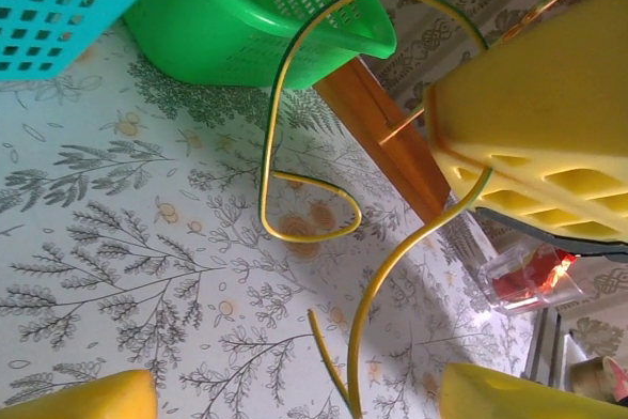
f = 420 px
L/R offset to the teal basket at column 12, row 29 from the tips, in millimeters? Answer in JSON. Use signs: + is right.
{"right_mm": -124}
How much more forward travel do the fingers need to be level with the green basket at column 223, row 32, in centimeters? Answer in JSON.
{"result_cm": 21.7}
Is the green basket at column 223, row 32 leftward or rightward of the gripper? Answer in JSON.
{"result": "left"}
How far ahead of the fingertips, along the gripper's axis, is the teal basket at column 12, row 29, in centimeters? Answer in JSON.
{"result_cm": 13.2}
